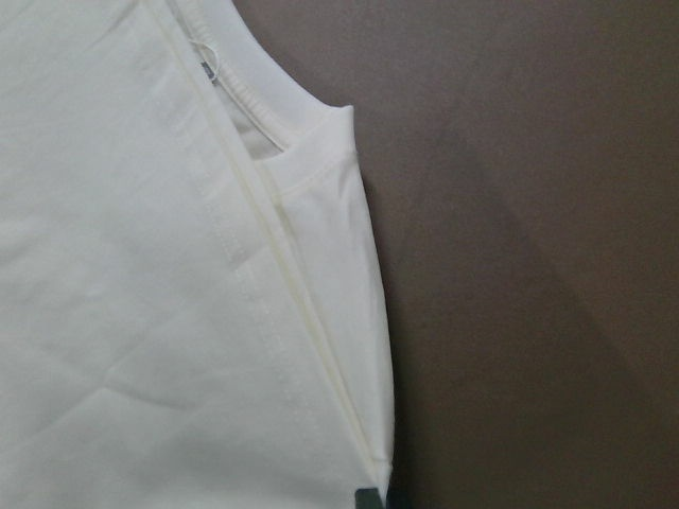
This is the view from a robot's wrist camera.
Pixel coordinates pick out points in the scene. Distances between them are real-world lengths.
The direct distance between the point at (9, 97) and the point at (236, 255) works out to 0.165 meters.
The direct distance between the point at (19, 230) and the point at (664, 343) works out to 0.315 meters.
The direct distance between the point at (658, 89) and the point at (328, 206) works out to 0.154 meters.
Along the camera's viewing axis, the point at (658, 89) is 0.215 meters out.
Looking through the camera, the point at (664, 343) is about 0.199 meters away.
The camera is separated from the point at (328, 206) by 0.228 meters.
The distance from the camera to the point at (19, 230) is 0.262 meters.
